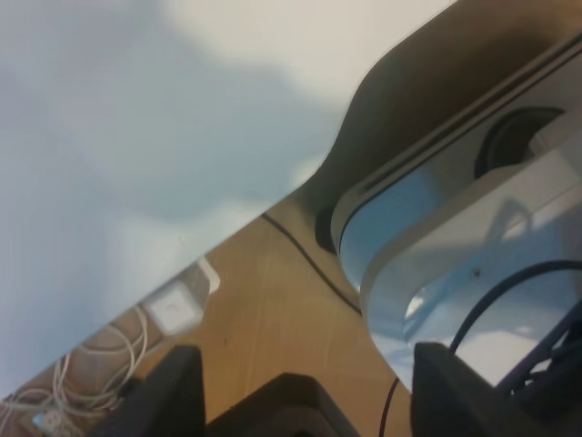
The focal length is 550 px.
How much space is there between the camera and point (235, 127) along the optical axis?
245 mm

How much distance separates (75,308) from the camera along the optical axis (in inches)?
10.67

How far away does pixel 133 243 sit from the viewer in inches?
10.29

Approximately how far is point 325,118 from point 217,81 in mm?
49

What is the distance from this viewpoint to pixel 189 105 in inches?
9.54

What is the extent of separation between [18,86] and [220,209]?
0.10 m

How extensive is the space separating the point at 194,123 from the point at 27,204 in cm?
8.6

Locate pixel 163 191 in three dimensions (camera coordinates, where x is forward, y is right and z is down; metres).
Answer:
(0.254, -0.058, -0.011)

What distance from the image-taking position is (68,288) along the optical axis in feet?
0.88

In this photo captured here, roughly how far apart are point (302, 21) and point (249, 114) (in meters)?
0.04

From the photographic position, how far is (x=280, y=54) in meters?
0.24

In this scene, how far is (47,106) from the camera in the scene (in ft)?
0.80

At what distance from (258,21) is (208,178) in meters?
0.07

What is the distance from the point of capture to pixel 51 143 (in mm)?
248

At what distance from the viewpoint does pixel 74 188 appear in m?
0.25

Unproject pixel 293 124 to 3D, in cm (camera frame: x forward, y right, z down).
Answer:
(24.5, 0.1, -4.1)

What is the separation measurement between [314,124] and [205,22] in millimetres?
62

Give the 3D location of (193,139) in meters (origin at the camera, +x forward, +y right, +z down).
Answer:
(0.247, -0.043, -0.034)
